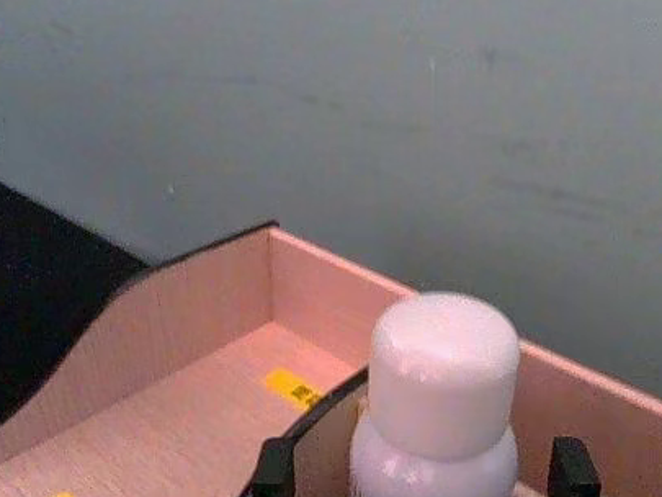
Prompt: Could you estimate how far the spot at pixel [518, 94] is from the camera?
a. 11.6 inches
b. 8.2 inches
c. 5.8 inches
Response: a. 11.6 inches

Prompt: how much further back is the spot at pixel [260, 8] compared to the spot at pixel [31, 406]
a. 5.0 inches
b. 8.9 inches
Response: a. 5.0 inches

Prompt: distance camera the spot at pixel [35, 494]
a. 16.4 inches
b. 27.6 inches
c. 46.7 inches
d. 9.7 inches
Response: d. 9.7 inches

Prompt: Give the 3D distance separating the spot at pixel [556, 246] and the spot at pixel [483, 31].
a. 2.3 inches
b. 4.3 inches
Response: b. 4.3 inches

Prompt: Compare the depth of the spot at pixel [406, 213] and the spot at pixel [483, 31]. Which is farther?
a. the spot at pixel [406, 213]
b. the spot at pixel [483, 31]
Response: a. the spot at pixel [406, 213]

